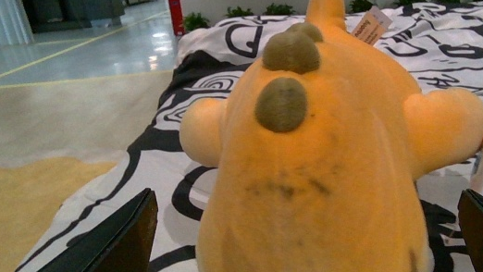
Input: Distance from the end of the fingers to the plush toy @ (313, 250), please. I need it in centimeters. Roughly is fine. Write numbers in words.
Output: Two centimetres.
